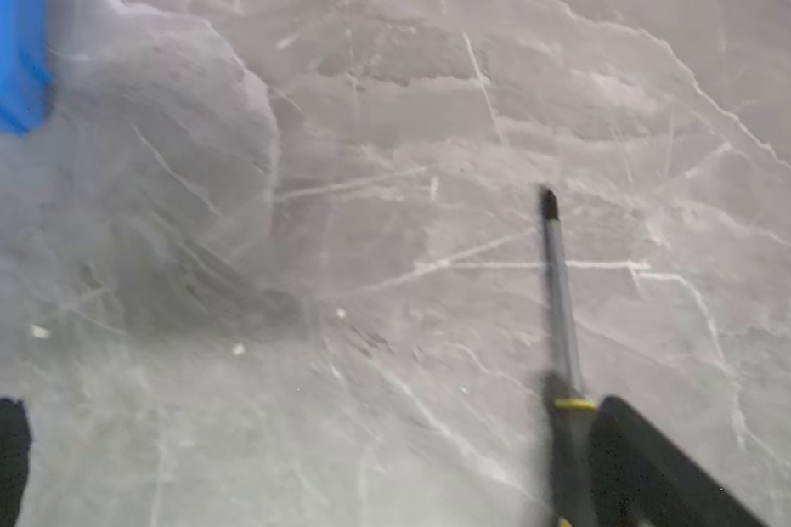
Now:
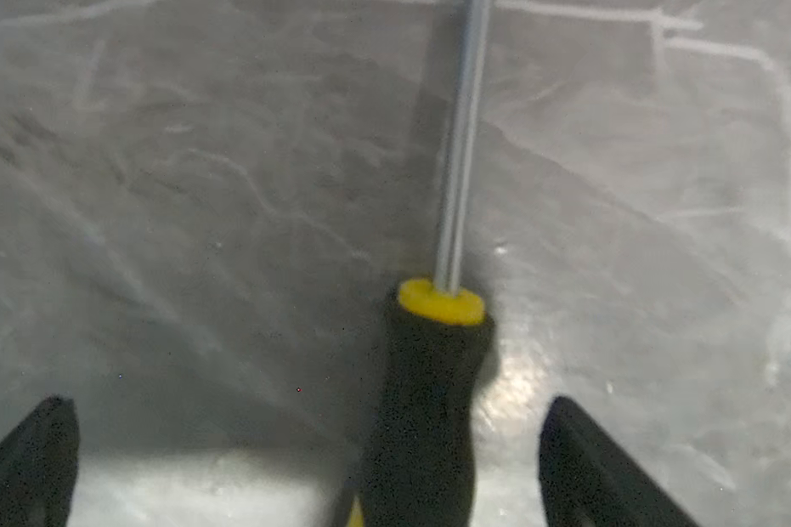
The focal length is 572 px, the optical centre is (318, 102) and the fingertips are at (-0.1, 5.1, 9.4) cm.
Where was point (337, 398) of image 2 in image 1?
[533, 477]
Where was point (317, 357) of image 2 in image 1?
[520, 452]
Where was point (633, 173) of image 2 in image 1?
[641, 338]
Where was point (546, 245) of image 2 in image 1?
[614, 379]
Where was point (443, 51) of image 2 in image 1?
[545, 287]
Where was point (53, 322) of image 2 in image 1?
[392, 441]
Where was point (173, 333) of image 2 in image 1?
[450, 443]
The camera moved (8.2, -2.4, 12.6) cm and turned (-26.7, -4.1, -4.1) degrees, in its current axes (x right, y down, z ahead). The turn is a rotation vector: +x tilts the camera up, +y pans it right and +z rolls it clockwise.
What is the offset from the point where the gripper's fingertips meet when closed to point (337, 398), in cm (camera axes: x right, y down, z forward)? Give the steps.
In image 1: (533, 477)
Lens distortion: small, but non-square pixels can throw off triangulation
Depth by eye: about 10.3 cm
Right of the camera: about 0.3 cm
Down from the camera: about 5.0 cm
From the fingertips = (right, down, depth) - fingertips = (0.3, 5.0, 10.3) - (-0.1, 5.1, 9.4) = (0.4, -0.1, 0.9) cm
Between the fingers? maybe
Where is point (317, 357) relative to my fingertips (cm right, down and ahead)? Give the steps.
In image 1: (520, 452)
Lens distortion: small
With the camera's turn undone = (520, 452) rotated by (26.7, 4.1, 4.1) degrees = (519, 166)
Disparity in x = 519 - 317 = 202 px
Pixels from centre = 519 - 318 = 201 px
Depth = (focal length * move right - pixels from centre * move ahead) / disparity = (572 * 8.2 - 201 * 12.6) / 202 = (4690.4 - 2532.6) / 202 = 2157.8 / 202 = 10.7 cm
Right of the camera: about 0.0 cm
Down from the camera: about 4.5 cm
From the fingertips = (right, down, depth) - fingertips = (0.0, 4.5, 10.7) - (-0.1, 5.1, 9.4) = (0.1, -0.6, 1.3) cm
Between the fingers? maybe
